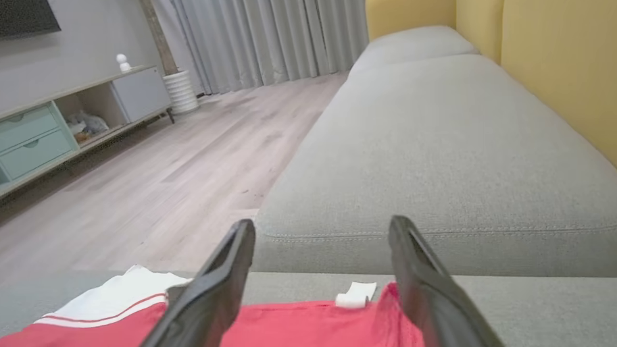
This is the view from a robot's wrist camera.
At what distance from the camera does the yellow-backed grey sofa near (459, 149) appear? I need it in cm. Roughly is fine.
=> 53 centimetres
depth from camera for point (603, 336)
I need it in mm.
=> 209 millimetres
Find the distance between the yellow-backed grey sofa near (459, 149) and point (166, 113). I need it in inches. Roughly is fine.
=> 125 inches
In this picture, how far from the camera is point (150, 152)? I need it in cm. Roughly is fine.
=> 229 centimetres
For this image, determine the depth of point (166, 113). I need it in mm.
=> 3228 millimetres
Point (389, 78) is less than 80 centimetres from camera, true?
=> no
